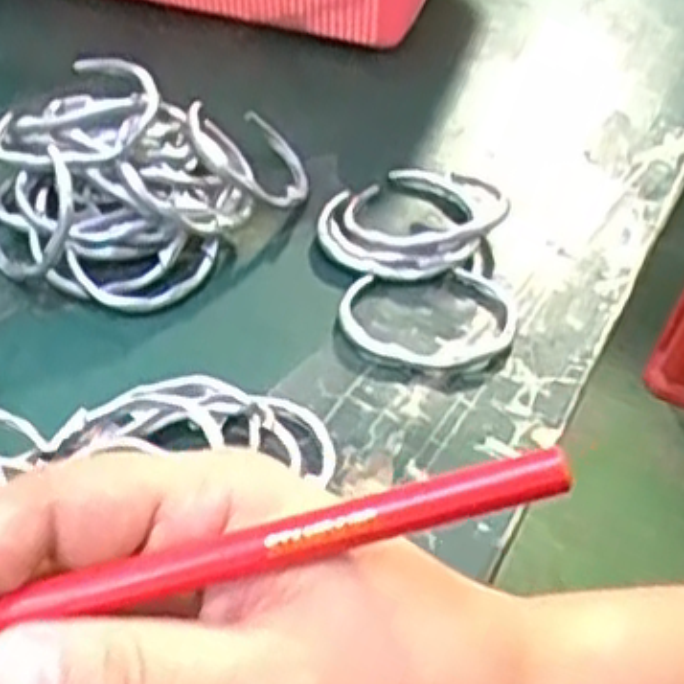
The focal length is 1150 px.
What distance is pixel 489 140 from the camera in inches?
21.28

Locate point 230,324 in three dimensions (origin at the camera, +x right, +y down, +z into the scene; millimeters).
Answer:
(-42, -7, 436)

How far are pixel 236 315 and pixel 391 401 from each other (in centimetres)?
7.1

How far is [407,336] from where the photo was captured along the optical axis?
441mm

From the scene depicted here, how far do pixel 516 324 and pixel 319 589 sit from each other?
0.249 m

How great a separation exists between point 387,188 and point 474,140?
6.9 centimetres

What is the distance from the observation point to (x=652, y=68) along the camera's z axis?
1.898 ft

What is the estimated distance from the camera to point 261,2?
56.1 cm

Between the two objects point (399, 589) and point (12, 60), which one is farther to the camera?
point (12, 60)

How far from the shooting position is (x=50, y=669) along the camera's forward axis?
19.5 centimetres

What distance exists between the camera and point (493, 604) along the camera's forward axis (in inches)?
9.18

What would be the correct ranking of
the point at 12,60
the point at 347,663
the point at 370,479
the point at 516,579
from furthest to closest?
the point at 516,579 → the point at 12,60 → the point at 370,479 → the point at 347,663

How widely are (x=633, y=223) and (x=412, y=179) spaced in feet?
0.312

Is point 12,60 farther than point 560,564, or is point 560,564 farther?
point 560,564

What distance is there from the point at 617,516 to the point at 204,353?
927 mm

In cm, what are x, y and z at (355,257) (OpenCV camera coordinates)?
(0.5, -3.4, 46.0)

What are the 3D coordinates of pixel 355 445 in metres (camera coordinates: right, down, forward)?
(0.004, 0.036, 0.398)

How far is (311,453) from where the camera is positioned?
39.2 cm

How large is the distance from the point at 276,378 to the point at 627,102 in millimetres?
241

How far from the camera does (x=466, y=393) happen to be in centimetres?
42.3

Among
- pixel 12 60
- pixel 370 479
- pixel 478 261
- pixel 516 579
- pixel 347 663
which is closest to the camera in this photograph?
pixel 347 663

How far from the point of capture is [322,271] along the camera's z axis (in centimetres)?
46.1

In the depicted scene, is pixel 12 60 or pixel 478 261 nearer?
pixel 478 261
